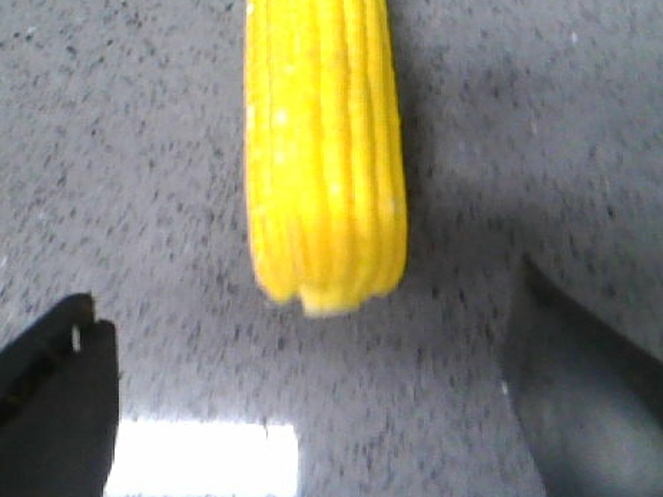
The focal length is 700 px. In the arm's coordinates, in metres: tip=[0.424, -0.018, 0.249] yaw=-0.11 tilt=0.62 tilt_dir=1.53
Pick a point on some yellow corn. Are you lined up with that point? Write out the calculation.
Yellow corn: at (321, 128)
Going straight down, the gripper lands at: (329, 337)
Offset right in the picture ≈ 0.000 m
Offset up in the picture ≈ 0.062 m
Picture right, in the arm's axes = (cos(yaw), sin(yaw)) = (cos(-0.11), sin(-0.11)) = (0.994, -0.110)
Picture up, in the arm's axes = (-sin(yaw), cos(yaw)) = (0.110, 0.994)
Move = offset right * picture right + offset up * picture up = 0.000 * (0.994, -0.110) + 0.062 * (0.110, 0.994) = (0.007, 0.062) m
Goal = tip + move = (0.424, -0.018) + (0.007, 0.062) = (0.431, 0.044) m
Distance to move = sqrt(0.007^2 + 0.062^2) = 0.062 m
Lined up (within 0.02 m)? 0.062 >= 0.02, so no
